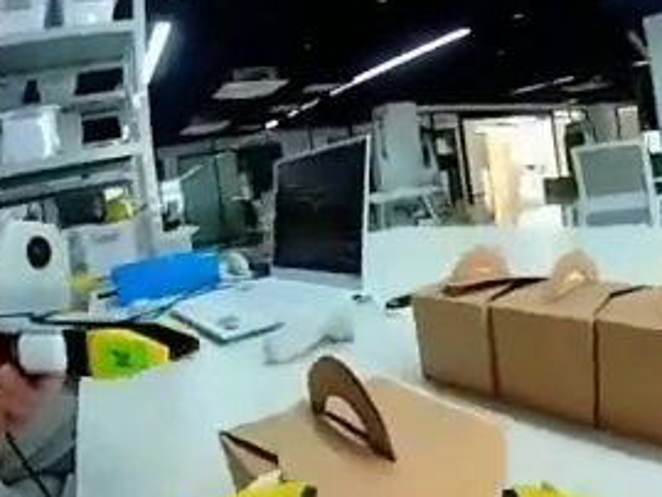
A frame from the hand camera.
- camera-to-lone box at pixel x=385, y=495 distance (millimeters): 171
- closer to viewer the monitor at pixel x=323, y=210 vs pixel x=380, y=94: monitor at pixel x=323, y=210
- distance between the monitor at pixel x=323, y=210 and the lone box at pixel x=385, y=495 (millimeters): 759
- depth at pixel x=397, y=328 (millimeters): 645
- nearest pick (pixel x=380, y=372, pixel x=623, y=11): pixel x=380, y=372
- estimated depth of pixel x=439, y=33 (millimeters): 4805
